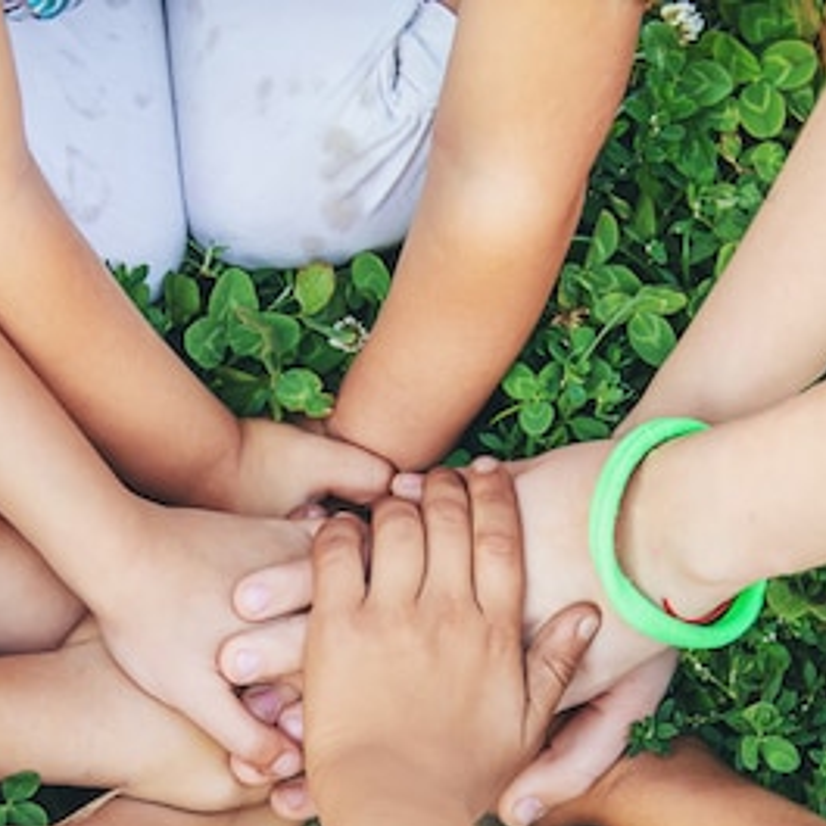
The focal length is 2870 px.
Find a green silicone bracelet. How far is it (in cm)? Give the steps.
Pixel: (618, 575)
Edges: (615, 447), (693, 646)
Apparent span = sqrt((693 - 615)**2 + (646 - 447)**2) = 214 px
Physical span ~ 6.7 cm
Depth = focal length * physical span / apparent span = 2870 * 6.7 / 214 = 89.9 cm
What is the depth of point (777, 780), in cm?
99.9
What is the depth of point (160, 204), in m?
1.002
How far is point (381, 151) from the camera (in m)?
0.995
